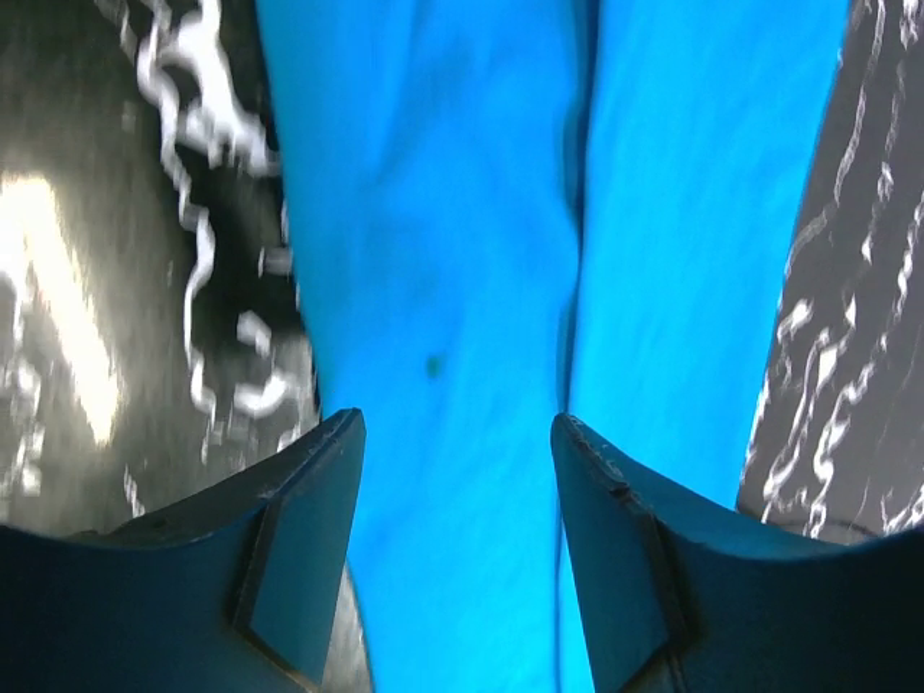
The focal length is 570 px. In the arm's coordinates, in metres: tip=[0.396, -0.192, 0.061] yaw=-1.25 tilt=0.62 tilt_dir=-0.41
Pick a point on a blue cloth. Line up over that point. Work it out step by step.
Blue cloth: pixel (435, 143)
Where the gripper would land: (404, 364)
Error right in the picture ≈ 0.010 m
Error up in the picture ≈ 0.068 m
Picture right, in the arm's axes = (cos(yaw), sin(yaw)) = (cos(-1.25), sin(-1.25)) = (0.315, -0.949)
Picture up, in the arm's axes = (-sin(yaw), cos(yaw)) = (0.949, 0.315)
Move = error right × picture right + error up × picture up = 0.010 × (0.315, -0.949) + 0.068 × (0.949, 0.315) = (0.068, 0.012) m
Target = tip + move = (0.396, -0.192) + (0.068, 0.012) = (0.464, -0.180) m
Length of the move = √(0.068² + 0.012²) = 0.069 m
Lined up before moving (within 0.02 m)? 0.069 ≥ 0.02, so no
